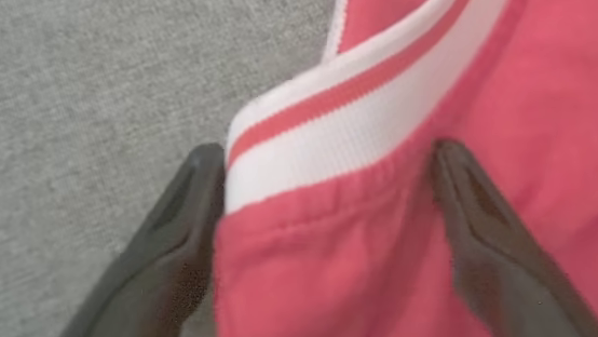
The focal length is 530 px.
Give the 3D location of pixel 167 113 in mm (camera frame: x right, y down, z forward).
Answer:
(-27, -11, 108)

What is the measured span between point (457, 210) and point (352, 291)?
0.022m

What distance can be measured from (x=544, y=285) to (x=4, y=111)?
104mm

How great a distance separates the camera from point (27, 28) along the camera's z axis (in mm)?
115

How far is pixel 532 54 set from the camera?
0.106 m

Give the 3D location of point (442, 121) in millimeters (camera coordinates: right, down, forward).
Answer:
(28, -9, 102)

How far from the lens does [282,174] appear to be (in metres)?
0.090

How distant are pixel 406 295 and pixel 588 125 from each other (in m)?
0.048

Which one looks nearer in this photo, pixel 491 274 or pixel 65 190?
pixel 491 274

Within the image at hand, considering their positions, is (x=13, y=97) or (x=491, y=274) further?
(x=13, y=97)

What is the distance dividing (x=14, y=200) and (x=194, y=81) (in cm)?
4.1

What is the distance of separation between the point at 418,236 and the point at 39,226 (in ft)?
0.228

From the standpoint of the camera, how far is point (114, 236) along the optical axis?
100 millimetres

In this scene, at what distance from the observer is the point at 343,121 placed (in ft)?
0.300

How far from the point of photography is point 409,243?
0.311 ft

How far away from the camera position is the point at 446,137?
0.102 metres

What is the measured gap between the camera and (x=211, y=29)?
11.5cm

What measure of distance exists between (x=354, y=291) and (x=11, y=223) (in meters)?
0.064

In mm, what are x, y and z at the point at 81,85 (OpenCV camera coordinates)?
(-45, -17, 110)

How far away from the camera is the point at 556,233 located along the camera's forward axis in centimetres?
9.4

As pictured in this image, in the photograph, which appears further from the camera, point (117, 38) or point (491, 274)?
point (117, 38)
